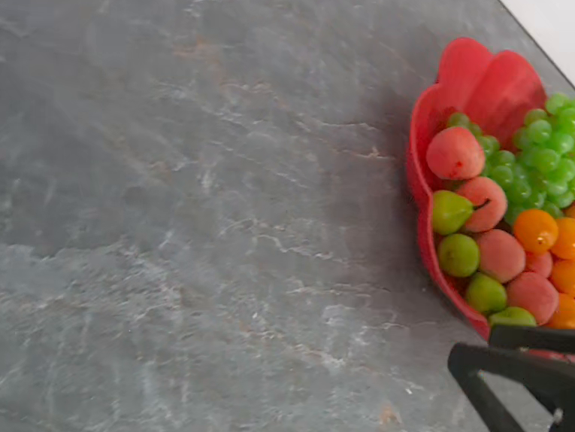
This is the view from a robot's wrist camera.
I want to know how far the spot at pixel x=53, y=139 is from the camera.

0.251 meters

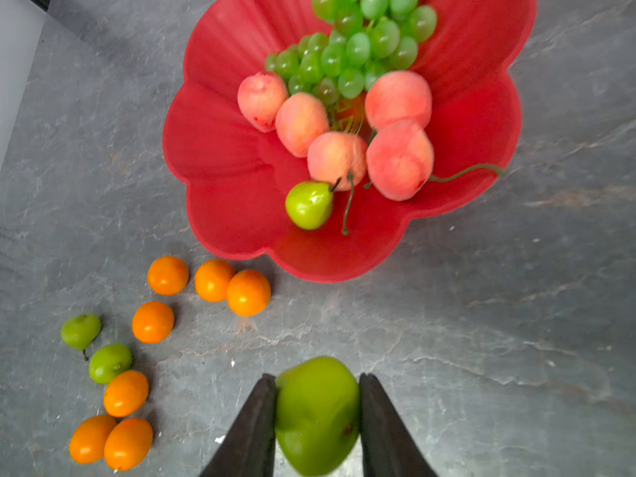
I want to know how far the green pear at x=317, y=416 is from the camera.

0.077 meters

